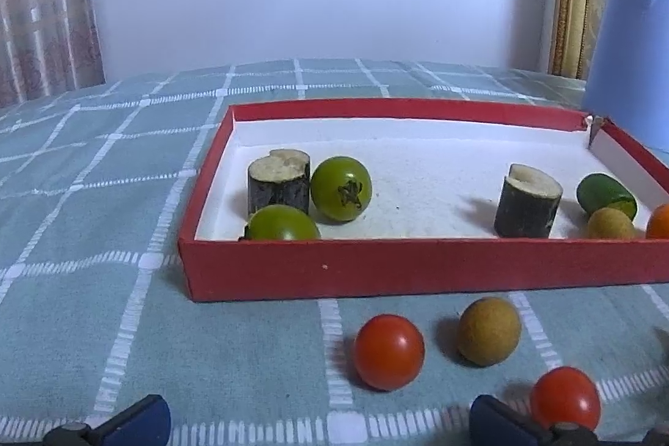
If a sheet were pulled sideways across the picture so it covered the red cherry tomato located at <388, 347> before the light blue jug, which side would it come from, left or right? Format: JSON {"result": "left"}
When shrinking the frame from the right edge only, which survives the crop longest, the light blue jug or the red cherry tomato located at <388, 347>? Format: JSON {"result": "the red cherry tomato"}
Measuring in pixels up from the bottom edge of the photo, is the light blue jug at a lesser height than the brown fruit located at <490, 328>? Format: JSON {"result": "no"}
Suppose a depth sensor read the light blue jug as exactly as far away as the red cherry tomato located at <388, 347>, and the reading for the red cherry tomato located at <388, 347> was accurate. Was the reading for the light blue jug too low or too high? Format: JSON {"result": "too low"}
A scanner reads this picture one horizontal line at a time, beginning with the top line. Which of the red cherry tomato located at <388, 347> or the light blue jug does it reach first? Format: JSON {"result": "the light blue jug"}
